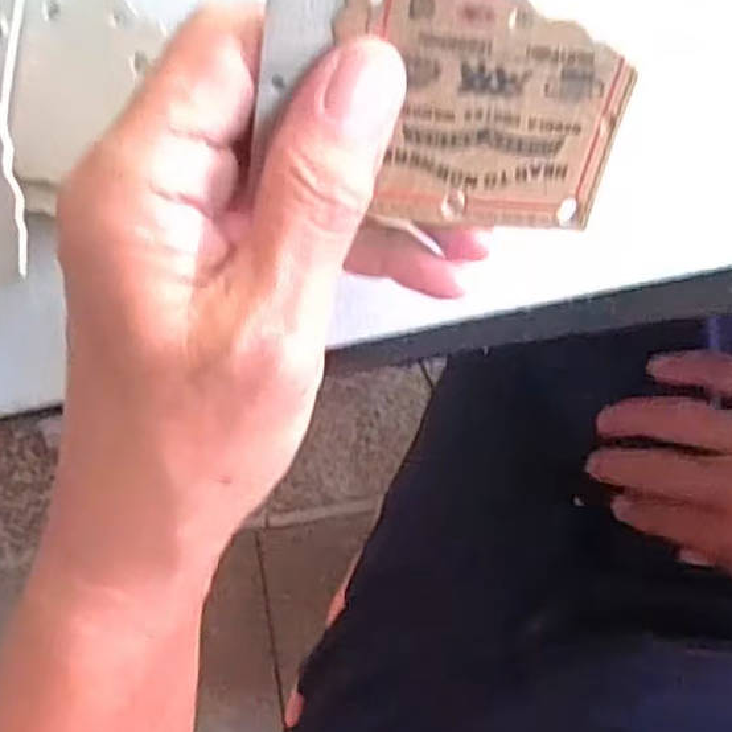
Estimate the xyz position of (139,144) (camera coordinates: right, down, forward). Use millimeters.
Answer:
(-44, -43, 166)

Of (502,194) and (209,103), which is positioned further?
(502,194)

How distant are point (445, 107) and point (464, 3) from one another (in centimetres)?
2.2

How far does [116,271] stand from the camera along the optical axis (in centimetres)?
16.8

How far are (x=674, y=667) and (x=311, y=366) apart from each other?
0.758 feet

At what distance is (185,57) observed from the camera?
0.553ft

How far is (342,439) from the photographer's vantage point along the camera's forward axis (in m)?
1.007

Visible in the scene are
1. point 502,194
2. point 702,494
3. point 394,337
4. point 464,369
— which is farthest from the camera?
point 464,369

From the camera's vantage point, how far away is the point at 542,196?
202 millimetres

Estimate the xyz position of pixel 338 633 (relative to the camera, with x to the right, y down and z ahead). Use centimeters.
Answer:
(-1.3, 13.3, 41.9)

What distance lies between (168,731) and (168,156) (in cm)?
15.9

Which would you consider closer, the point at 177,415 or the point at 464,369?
the point at 177,415

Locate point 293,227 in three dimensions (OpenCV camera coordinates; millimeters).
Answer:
(-14, -27, 168)

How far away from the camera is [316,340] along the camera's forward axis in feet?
0.575

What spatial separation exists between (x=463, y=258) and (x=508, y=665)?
213 mm

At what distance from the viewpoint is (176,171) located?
170 mm

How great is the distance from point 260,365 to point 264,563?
862 mm

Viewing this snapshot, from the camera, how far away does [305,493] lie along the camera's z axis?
1007mm

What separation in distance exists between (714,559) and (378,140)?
26.2 cm

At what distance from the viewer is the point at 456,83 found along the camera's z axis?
0.181 m

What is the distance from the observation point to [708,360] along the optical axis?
35.4cm

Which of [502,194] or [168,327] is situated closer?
[168,327]

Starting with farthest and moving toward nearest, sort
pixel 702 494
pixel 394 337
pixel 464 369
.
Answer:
pixel 464 369, pixel 702 494, pixel 394 337
